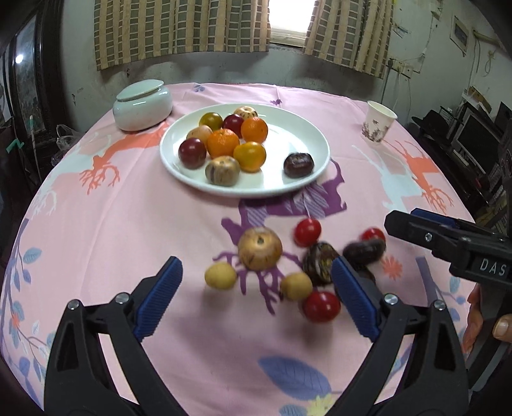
How much is the width of the red cherry tomato @ x=308, y=230? Report lengths in cm. Roughly is fine. Answer: 3 cm
Which of the paper cup @ x=381, y=117 or the yellow fruit @ x=221, y=275 is the shorter distance from the camera? Answer: The yellow fruit
distance from camera to the white plate @ x=290, y=133? Report lengths in cm. Roughly is fine. Answer: 34 cm
